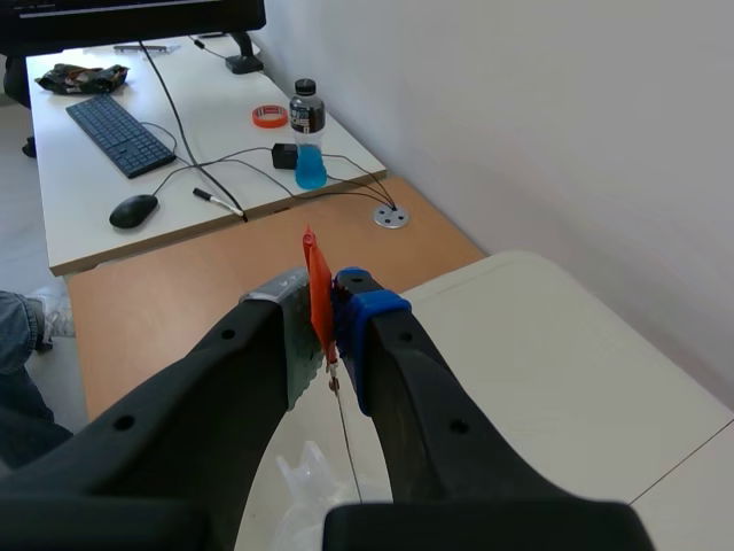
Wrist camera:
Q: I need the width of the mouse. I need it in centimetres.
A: 5.6 centimetres.
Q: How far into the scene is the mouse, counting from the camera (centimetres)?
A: 85.7 centimetres.
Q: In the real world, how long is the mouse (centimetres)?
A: 9.1 centimetres.
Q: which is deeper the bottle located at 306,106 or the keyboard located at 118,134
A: The keyboard.
